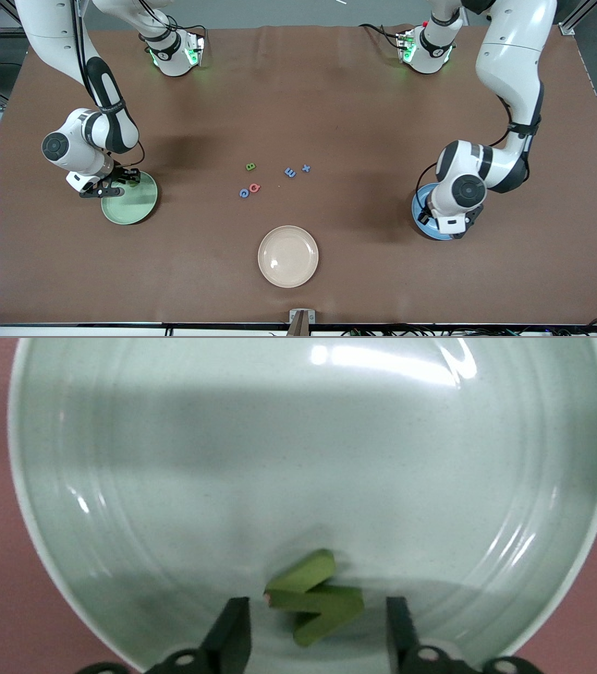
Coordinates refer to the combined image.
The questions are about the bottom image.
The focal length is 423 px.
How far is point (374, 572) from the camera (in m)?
0.165
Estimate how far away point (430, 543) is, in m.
0.163
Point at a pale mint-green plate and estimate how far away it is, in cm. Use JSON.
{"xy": [320, 419], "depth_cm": 15.6}
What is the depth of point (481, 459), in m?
0.158
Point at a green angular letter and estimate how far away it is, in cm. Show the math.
Location: (316, 597)
Opposite edges: (293, 565), (336, 629)
Span in pixels = sqrt((336 - 293)^2 + (629 - 565)^2) = 77 px
Real span: about 3.0 cm
Distance = focal length * real span / span in pixels = 423 * 3.0 / 77 = 16.5 cm
